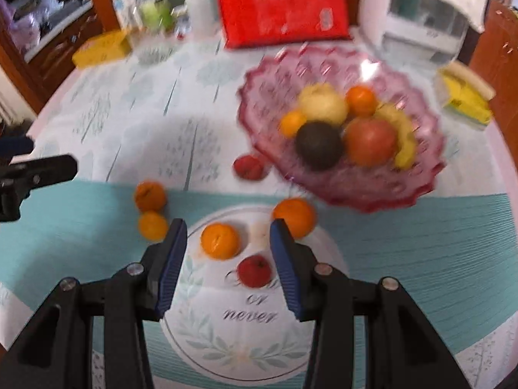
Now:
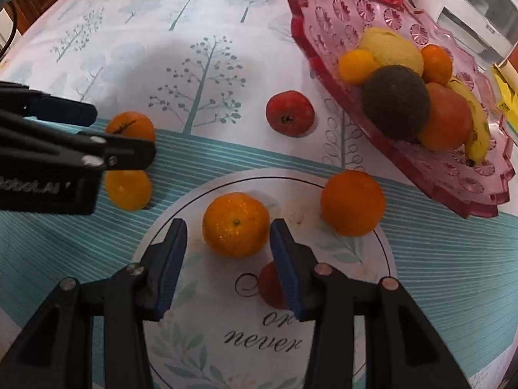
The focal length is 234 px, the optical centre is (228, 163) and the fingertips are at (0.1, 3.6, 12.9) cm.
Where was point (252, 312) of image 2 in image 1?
[239, 296]
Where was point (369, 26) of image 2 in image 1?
[307, 83]
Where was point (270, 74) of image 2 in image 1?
[237, 140]
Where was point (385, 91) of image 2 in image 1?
[303, 143]
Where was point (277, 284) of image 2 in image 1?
[252, 275]
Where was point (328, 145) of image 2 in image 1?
[279, 183]
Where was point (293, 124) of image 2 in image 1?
[254, 174]
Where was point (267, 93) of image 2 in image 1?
[235, 156]
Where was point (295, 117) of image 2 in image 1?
[254, 169]
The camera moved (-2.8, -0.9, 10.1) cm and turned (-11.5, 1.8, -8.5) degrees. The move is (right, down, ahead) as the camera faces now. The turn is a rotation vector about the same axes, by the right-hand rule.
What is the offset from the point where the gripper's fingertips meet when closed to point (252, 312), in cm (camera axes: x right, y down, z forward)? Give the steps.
Match in image 1: (239, 296)
Lens distortion: large, but it mostly cancels out here
With the camera's turn undone = (239, 296) rotated by (11.5, -1.8, 8.5) degrees = (216, 239)
Parallax in y = 239 - 312 = -73 px
Pixels from centre = 239 - 163 = 76 px
Depth = (focal length * move down - pixels from centre * move ahead) / parallax = (234 * (-0.9) - 76 * 10.1) / (-73) = (-210.6 - 767.6) / (-73) = -978.2 / (-73) = 13.4 cm
Right of the camera ~ 1.6 cm
Down from the camera ~ 10.1 cm
From the fingertips = (right, down, depth) - fingertips = (1.6, 10.1, 13.4) - (0.1, 3.6, 12.9) = (1.5, 6.5, 0.5) cm
Is that point where the fingertips would close? no
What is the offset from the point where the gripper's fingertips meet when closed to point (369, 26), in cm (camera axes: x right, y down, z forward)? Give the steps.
Match in image 1: (307, 83)
Lens distortion: too large to triangulate
Depth by eye ~ 20.4 cm
Right of the camera ~ 16.7 cm
Down from the camera ~ -16.2 cm
From the fingertips = (right, down, depth) - fingertips = (16.7, -16.2, 20.4) - (0.1, 3.6, 12.9) = (16.6, -19.8, 7.5) cm
Is that point where the fingertips would close? no
